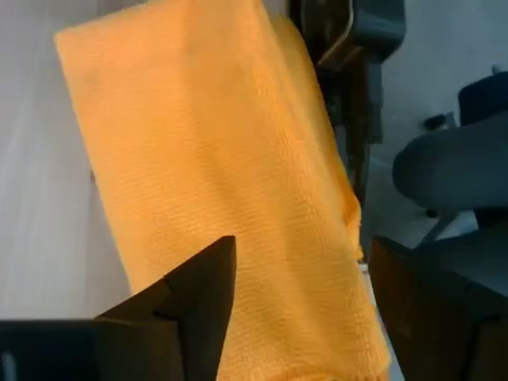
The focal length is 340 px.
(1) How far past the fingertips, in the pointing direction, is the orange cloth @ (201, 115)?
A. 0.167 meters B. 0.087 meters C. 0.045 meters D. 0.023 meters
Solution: C
